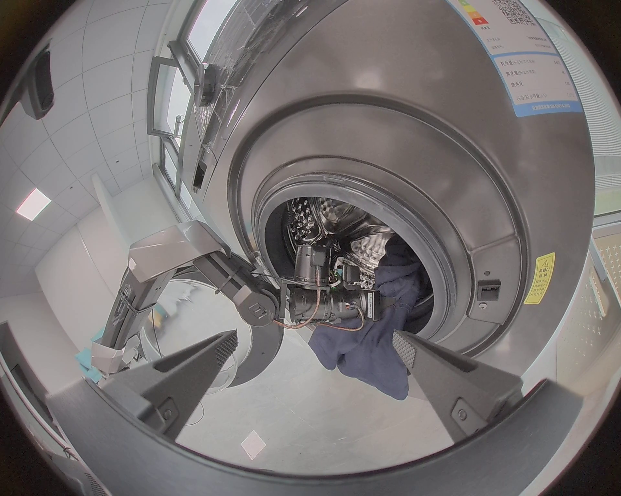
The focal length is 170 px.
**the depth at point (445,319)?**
Approx. 0.151 m

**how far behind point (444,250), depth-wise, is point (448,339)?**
Approx. 0.044 m

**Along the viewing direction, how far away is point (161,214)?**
Approx. 2.537 m

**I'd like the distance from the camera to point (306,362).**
Approx. 0.640 m

